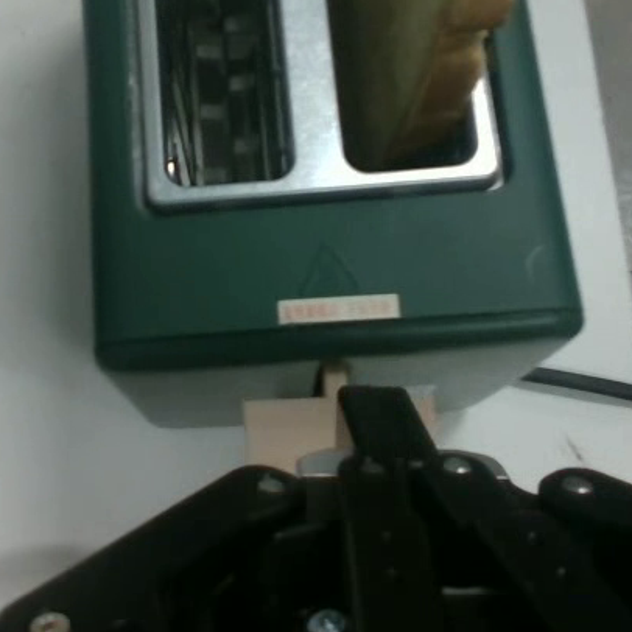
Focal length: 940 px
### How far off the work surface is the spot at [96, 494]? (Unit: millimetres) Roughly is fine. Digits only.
0

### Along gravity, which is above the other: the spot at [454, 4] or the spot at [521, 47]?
spot at [454, 4]

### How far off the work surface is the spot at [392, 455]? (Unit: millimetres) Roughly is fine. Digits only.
244

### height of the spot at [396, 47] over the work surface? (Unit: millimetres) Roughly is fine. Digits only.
154

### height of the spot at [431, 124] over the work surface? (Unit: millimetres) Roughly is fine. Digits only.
152

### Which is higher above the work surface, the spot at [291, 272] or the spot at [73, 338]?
spot at [291, 272]

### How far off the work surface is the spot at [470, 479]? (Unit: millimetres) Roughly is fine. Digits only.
249

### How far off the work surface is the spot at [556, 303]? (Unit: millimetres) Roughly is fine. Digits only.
158

